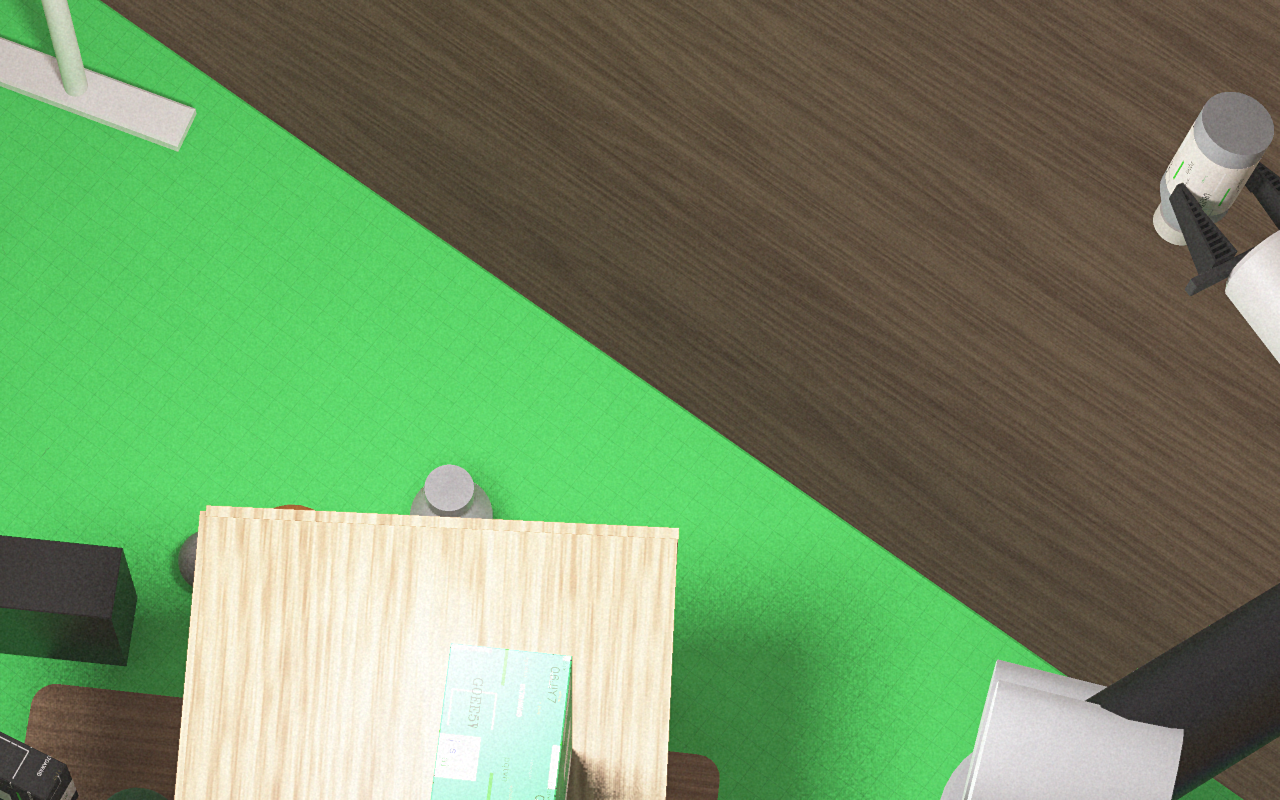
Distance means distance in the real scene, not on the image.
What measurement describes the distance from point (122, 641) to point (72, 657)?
0.144ft

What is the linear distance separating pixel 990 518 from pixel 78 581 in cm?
112.0

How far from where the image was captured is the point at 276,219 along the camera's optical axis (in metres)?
2.786

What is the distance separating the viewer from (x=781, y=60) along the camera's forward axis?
3.662 metres

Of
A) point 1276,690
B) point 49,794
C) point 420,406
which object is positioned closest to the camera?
point 1276,690

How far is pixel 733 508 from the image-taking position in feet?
8.912

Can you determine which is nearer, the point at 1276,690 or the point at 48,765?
the point at 1276,690

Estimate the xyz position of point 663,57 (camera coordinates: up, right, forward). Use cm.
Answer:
(29.8, 2.0, 366.1)

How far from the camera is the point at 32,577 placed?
259.1cm

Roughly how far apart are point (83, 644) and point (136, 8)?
1151mm

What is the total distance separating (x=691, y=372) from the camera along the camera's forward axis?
3.554 m

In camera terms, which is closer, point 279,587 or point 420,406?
point 279,587

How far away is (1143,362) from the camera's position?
3564 mm

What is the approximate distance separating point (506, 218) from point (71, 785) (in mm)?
1095

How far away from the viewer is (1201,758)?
7.491 ft

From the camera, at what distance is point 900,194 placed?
361.7 centimetres

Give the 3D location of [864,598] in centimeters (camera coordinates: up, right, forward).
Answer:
(-12.7, 14.4, 269.5)

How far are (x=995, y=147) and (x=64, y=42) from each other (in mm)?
1134

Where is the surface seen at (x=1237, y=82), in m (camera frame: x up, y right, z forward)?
(0.276, 0.520, 3.661)

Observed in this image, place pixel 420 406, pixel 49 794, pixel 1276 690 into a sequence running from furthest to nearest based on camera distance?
1. pixel 420 406
2. pixel 49 794
3. pixel 1276 690

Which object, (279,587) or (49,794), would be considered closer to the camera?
(279,587)

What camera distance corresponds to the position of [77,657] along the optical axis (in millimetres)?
2664

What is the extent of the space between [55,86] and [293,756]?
63.4 centimetres
